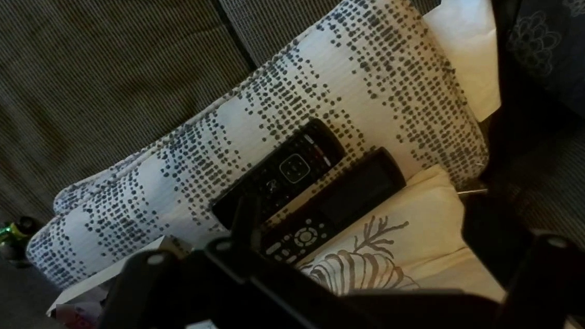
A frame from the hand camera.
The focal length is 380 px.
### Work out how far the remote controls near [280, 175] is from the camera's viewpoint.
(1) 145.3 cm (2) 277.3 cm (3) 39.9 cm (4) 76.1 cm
3

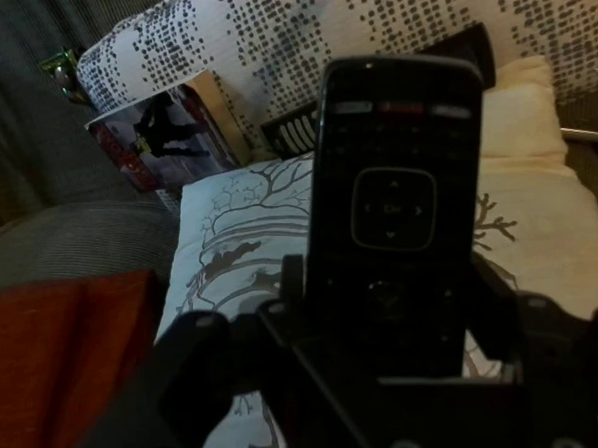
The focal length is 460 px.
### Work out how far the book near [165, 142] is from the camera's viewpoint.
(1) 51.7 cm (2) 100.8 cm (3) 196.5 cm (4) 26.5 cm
1

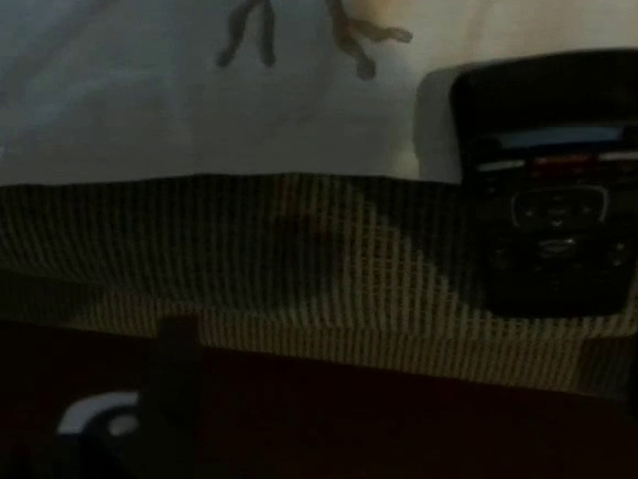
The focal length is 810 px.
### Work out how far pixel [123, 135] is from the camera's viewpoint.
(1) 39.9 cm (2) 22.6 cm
2

